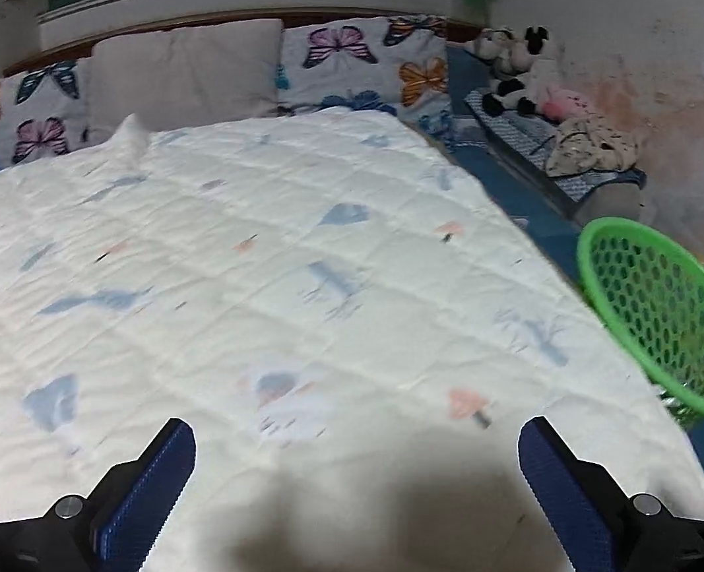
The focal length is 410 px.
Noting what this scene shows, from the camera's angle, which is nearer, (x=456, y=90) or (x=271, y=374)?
(x=271, y=374)

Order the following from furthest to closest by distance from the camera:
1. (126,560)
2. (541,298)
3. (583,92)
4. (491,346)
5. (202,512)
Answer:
(583,92)
(541,298)
(491,346)
(202,512)
(126,560)

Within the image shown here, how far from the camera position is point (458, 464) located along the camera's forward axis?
0.197 metres

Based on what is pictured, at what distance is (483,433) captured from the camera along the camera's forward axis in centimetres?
21.2

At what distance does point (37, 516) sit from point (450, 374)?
264mm

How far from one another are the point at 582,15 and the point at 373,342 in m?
1.400

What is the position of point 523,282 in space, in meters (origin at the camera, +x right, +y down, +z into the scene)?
(0.143, -0.004, 0.318)

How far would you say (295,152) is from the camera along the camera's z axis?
1.561ft

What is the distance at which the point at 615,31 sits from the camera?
867mm

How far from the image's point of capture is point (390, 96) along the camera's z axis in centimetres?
113.6

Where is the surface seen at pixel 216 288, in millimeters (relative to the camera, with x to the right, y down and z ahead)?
(-100, 1, 289)

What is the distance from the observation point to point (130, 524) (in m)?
0.066

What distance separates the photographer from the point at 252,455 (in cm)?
19.5

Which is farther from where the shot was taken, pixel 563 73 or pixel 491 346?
pixel 563 73

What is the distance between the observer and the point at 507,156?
1242 mm

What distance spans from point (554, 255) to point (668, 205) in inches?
12.44

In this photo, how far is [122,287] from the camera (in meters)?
0.283

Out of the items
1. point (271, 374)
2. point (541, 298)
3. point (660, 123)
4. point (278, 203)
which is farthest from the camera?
point (660, 123)

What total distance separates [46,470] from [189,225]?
243mm

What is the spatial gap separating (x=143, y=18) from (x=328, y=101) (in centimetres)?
118.6

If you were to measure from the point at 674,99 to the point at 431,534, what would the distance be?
1196mm

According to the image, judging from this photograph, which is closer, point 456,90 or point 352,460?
point 352,460

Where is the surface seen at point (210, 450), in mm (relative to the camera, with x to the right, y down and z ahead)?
(-76, 87, 195)
